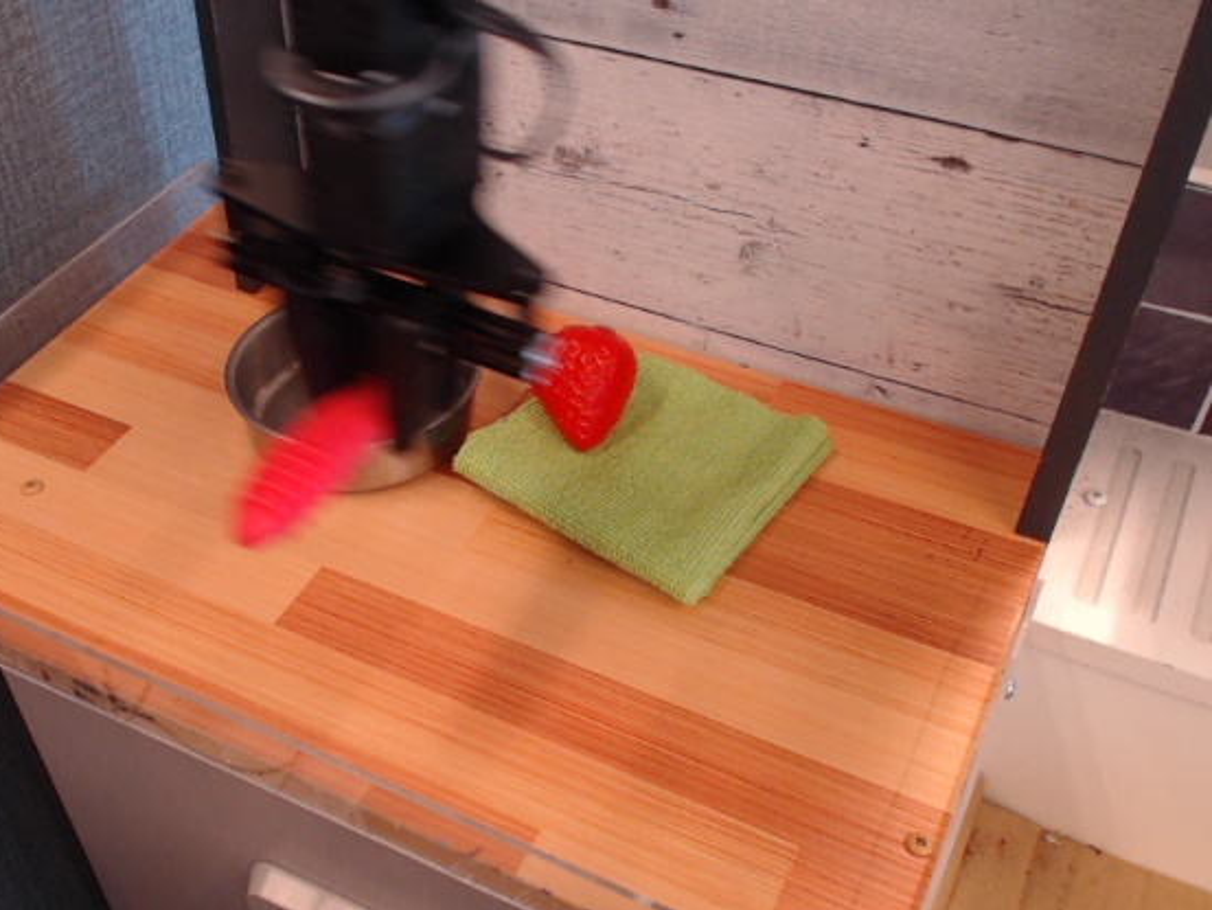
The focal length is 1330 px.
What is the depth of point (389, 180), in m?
0.317
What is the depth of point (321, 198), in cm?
33.1
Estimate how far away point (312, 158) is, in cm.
32.4
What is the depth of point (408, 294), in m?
0.356
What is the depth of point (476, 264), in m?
0.335
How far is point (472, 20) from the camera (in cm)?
30.7
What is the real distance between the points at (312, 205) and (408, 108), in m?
0.045
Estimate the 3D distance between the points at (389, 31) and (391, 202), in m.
0.043
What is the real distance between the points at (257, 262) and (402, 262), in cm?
5.7
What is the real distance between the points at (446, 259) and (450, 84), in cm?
4.2
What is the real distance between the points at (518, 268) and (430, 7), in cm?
6.9
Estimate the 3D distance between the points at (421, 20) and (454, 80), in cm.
2.7
